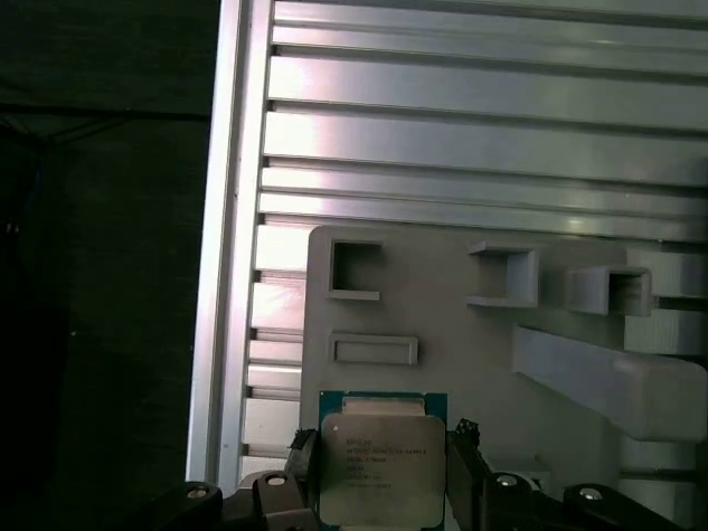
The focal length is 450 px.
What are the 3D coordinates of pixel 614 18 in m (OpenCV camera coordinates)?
(0.185, -0.175, 0.313)

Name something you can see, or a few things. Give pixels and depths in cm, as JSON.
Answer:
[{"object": "gray fixture plate", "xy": [445, 322], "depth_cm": 29.8}, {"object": "slatted table", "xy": [445, 107], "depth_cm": 31.0}, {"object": "cpu", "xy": [381, 461], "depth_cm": 14.9}, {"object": "long sloped block", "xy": [607, 383], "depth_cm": 17.8}]

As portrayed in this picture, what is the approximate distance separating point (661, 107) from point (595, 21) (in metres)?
0.077

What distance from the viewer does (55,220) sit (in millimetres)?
1151

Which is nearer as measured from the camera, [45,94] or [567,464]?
[567,464]

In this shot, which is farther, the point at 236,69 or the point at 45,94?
the point at 45,94

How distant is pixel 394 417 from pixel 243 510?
0.202ft

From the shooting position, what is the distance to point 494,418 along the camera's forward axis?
11.66 inches

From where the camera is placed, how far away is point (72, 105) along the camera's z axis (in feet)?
3.836

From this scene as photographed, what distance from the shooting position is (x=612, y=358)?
7.02 inches

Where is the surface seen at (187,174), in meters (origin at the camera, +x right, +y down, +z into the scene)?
(-0.432, -0.235, 1.150)

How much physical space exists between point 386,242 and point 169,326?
3.227 ft

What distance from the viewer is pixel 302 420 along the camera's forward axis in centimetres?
29.6

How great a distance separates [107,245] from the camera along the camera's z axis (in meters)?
1.147

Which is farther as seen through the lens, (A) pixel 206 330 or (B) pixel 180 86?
(B) pixel 180 86

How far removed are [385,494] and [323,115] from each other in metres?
0.246

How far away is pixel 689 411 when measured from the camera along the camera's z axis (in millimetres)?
158

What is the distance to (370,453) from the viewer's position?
150 mm
